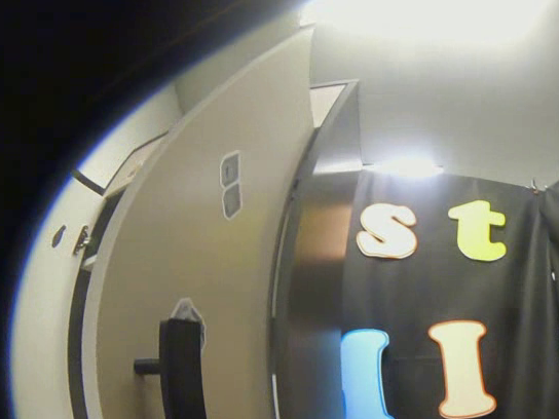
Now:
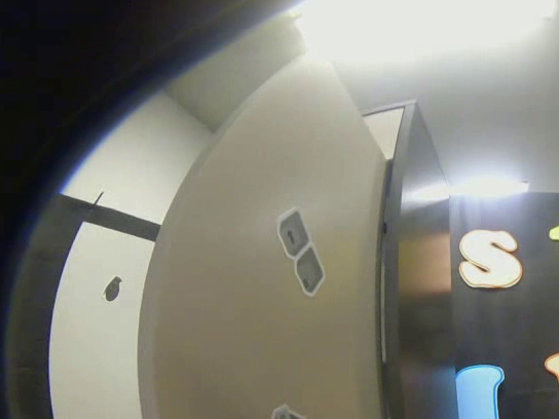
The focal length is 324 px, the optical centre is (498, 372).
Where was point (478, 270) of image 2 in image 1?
[375, 240]
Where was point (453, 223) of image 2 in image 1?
[358, 195]
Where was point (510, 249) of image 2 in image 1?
[408, 223]
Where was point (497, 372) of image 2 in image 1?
[383, 336]
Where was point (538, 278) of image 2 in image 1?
[432, 252]
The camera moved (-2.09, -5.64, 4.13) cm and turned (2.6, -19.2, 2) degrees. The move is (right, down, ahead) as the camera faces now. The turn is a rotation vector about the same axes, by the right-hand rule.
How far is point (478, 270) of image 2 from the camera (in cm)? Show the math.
Match in image 1: (375, 240)
Lens distortion: too large to triangulate
Depth by eye ≈ 87.9 cm
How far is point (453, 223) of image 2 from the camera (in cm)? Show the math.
Match in image 1: (358, 195)
Lens distortion: too large to triangulate
Depth by eye ≈ 91.8 cm
